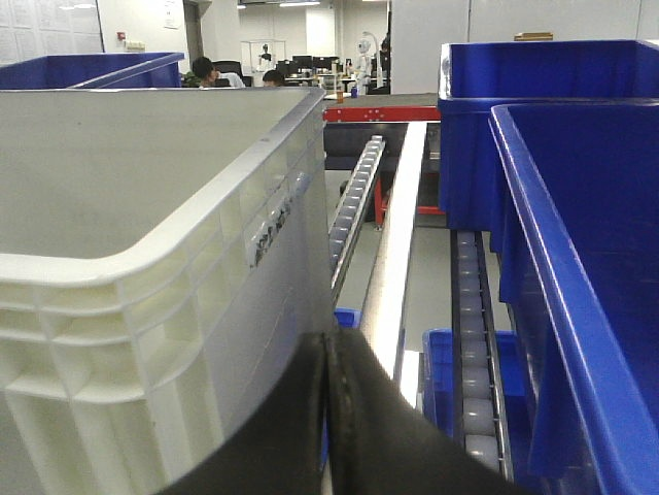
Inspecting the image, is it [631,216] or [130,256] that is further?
[631,216]

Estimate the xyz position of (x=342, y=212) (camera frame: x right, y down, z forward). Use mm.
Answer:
(18, -24, 706)

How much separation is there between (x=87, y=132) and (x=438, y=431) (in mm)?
442

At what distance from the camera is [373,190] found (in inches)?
32.39

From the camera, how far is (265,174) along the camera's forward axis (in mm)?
261

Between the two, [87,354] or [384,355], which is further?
[384,355]

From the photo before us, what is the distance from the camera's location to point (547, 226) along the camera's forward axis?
285 mm

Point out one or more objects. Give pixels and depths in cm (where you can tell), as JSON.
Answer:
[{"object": "red beam", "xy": [382, 110]}, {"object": "lanes", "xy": [474, 339], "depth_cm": 47.6}]

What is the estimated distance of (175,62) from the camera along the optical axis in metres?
1.099

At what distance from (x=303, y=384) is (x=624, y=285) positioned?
53.0 centimetres

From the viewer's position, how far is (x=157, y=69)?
1.035 metres

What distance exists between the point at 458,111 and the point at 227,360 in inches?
18.64

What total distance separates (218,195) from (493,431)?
25.9 centimetres

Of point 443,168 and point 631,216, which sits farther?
point 443,168

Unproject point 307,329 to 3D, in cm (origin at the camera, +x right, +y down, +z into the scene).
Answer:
(-1.7, 7.9, 41.0)

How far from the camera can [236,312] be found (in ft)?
0.808

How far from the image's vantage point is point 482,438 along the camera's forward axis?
342mm

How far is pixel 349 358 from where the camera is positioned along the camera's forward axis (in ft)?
0.331
